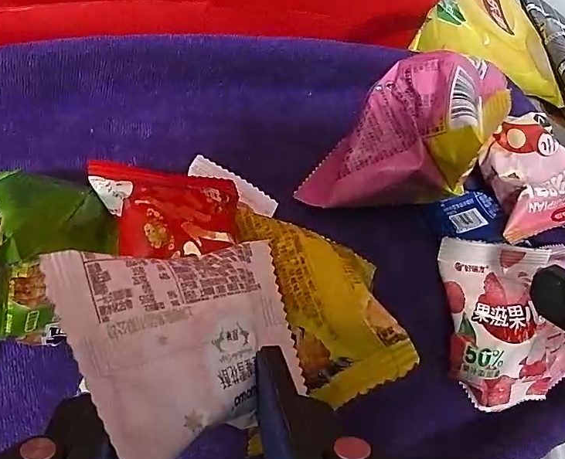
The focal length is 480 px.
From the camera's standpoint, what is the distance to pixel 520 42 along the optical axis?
31.1 centimetres

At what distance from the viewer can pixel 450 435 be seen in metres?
0.185

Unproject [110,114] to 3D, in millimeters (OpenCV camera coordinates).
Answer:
(-74, -51, 195)

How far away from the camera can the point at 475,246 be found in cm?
19.6

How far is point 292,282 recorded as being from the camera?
14.8 centimetres

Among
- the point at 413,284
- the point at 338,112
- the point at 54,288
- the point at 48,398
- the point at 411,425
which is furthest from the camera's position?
the point at 338,112

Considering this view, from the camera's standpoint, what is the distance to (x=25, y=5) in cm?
15.6

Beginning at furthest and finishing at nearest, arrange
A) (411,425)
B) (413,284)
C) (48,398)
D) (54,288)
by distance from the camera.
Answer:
(413,284) > (411,425) > (48,398) > (54,288)

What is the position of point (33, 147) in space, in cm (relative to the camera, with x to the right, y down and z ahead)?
(-10.3, -3.6, 17.8)

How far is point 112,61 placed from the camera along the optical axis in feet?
0.597

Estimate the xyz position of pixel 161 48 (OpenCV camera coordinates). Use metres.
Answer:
(-0.049, -0.078, 0.187)

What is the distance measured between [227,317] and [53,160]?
0.116m

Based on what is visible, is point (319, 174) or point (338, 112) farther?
point (338, 112)

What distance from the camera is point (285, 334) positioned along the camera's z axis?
0.414 ft

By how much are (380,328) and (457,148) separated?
0.085 meters

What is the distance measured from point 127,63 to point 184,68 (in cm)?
2.5

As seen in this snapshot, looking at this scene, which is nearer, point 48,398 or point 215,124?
point 48,398

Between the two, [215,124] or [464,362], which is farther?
[215,124]

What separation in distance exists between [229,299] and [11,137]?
12.9cm

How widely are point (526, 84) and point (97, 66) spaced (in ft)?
0.979

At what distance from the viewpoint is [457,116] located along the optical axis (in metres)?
0.175

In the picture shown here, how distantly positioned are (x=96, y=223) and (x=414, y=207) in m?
0.156

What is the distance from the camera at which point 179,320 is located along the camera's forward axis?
0.327ft
